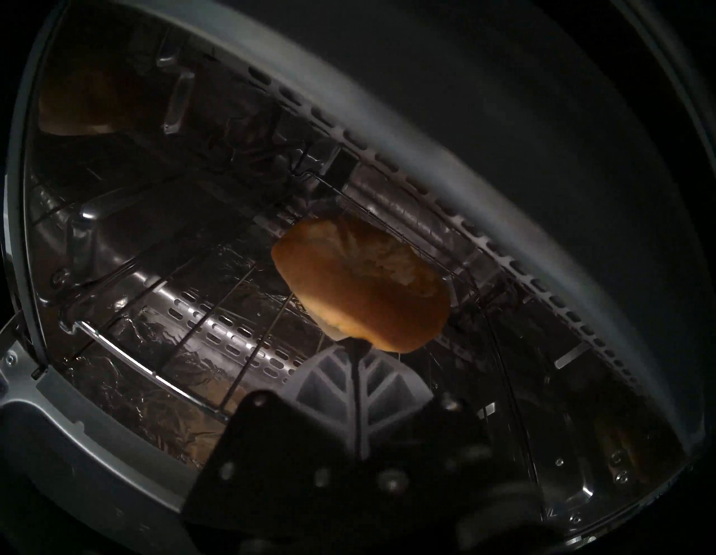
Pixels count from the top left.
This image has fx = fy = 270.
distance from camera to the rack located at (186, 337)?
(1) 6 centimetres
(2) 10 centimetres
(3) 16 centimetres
(3)
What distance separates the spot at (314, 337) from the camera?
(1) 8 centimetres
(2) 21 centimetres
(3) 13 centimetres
(2)
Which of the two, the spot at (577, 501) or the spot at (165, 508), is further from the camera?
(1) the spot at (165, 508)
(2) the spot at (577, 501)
(2)
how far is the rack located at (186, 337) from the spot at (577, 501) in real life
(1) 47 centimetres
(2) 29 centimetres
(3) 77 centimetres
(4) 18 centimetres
(2)
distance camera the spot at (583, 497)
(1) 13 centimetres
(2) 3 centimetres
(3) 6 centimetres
(1)
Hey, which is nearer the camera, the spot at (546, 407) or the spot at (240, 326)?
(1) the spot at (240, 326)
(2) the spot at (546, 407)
(1)
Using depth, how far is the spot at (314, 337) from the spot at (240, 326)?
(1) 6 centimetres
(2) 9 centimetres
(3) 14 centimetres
(1)
